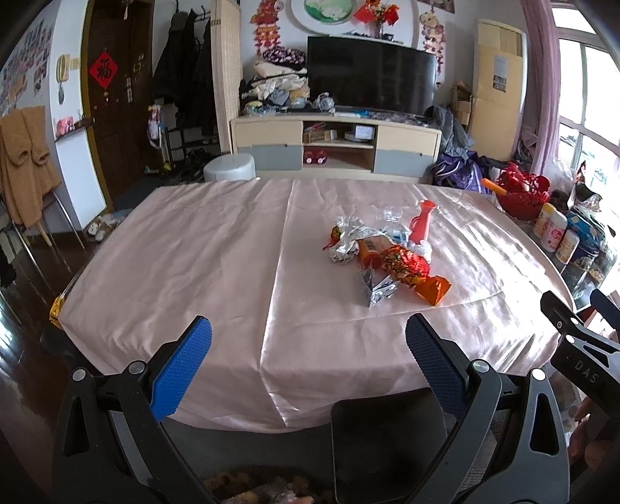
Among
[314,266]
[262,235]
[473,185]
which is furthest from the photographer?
[473,185]

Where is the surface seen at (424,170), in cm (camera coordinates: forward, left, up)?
(155.7, -83.9, 58.3)

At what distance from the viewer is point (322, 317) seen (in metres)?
0.284

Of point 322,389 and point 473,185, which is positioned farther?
point 473,185

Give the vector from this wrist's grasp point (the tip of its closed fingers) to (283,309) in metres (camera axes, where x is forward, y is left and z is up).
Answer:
(0.162, 0.034, -0.040)

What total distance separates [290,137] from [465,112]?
143.7cm

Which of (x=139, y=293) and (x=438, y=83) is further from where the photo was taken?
(x=438, y=83)

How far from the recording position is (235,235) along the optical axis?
0.419 meters

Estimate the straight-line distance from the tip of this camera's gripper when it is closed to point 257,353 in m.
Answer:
0.149

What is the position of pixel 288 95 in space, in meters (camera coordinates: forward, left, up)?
(1.511, 0.161, 1.145)

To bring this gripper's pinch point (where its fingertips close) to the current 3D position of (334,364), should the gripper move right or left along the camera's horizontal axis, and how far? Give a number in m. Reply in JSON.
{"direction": "right", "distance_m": 0.026}

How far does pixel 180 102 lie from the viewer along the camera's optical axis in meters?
1.552

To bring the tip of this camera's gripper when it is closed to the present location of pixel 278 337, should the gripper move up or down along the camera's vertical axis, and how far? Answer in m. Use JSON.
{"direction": "down", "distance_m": 0.066}

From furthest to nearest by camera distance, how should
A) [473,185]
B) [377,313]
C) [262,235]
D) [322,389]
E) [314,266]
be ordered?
[473,185], [262,235], [314,266], [377,313], [322,389]

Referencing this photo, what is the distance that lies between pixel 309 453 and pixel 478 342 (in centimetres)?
42.5

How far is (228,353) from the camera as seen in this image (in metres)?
0.239

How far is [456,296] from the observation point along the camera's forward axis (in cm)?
30.5

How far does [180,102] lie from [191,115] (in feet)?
0.602

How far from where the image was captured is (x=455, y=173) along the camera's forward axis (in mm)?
1447

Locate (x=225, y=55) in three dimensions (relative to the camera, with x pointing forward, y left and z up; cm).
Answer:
(109.4, 55.4, 126.5)

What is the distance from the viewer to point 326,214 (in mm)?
480

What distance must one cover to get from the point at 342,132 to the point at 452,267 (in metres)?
1.522

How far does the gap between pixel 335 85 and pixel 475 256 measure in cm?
174.0

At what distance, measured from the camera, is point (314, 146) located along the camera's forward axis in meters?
1.643

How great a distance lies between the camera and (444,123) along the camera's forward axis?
4.821 feet

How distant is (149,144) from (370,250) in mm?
2354

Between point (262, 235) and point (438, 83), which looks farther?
point (438, 83)
